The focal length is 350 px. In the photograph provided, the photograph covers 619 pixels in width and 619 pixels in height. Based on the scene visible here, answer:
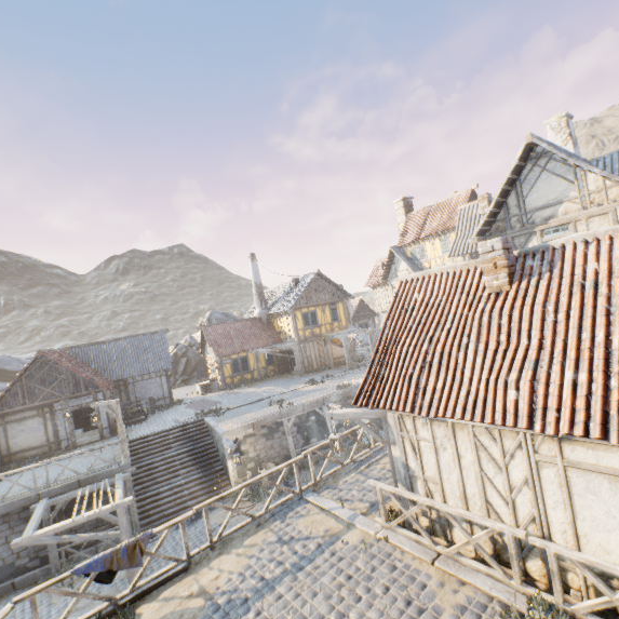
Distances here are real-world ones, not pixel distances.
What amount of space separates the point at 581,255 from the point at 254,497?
16.6m

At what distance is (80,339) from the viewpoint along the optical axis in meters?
73.7

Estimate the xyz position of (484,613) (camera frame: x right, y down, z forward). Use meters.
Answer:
(2.93, 5.11, 5.90)

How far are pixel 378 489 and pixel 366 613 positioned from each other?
245 cm

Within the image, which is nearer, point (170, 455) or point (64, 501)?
point (64, 501)

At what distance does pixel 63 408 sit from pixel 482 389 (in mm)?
22386

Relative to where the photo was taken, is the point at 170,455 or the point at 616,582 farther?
the point at 170,455

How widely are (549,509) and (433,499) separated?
228 cm

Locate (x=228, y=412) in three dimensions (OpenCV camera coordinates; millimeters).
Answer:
(-5286, 6671, 22203)

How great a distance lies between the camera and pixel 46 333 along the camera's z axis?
75061mm

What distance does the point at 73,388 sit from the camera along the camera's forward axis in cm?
1988

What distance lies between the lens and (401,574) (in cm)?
699

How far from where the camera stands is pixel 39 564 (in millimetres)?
13814

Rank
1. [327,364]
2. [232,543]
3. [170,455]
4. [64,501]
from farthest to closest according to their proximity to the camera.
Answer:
[327,364] → [170,455] → [64,501] → [232,543]

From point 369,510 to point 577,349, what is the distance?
6.38 m

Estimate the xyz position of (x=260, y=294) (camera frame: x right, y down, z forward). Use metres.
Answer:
(-4.91, -1.47, 34.32)

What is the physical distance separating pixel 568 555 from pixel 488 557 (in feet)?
4.76

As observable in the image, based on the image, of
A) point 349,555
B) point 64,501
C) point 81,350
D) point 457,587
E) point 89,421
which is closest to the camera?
point 457,587

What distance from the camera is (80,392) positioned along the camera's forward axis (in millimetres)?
20012

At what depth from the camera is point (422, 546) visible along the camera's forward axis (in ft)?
24.9

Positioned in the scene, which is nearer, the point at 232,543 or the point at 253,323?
the point at 232,543

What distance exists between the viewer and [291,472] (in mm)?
19185

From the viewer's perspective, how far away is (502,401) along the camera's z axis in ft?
20.8
